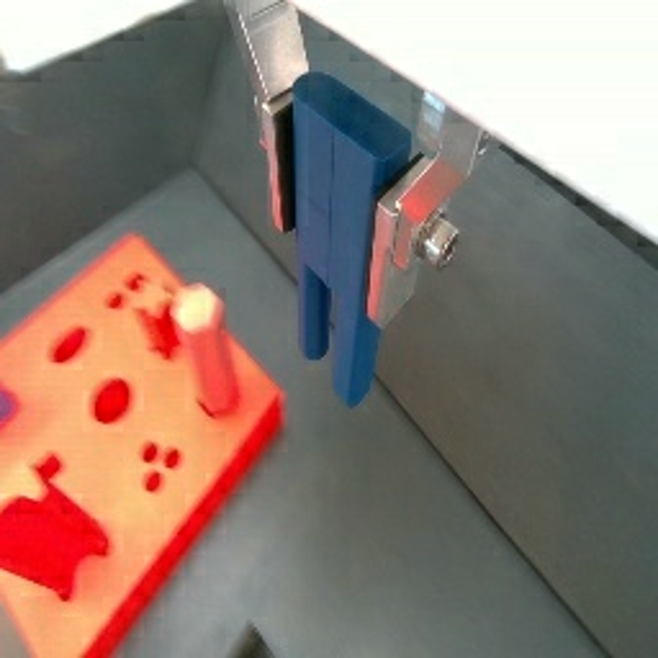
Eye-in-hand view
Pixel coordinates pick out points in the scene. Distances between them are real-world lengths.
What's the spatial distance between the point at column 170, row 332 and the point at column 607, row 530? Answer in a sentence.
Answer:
The 3D distance between the point at column 170, row 332 and the point at column 607, row 530 comes to 399 millimeters.
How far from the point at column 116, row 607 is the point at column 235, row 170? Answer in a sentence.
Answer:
The real-world distance between the point at column 235, row 170 and the point at column 116, row 607 is approximately 394 millimeters.
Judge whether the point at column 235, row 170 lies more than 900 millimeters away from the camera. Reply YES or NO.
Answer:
NO
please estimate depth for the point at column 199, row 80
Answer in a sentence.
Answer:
The distance from the camera to the point at column 199, row 80 is 535 millimeters.
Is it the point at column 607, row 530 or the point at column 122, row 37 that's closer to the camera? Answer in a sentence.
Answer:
Comparing the point at column 607, row 530 with the point at column 122, row 37, the nearer to the camera is the point at column 607, row 530.
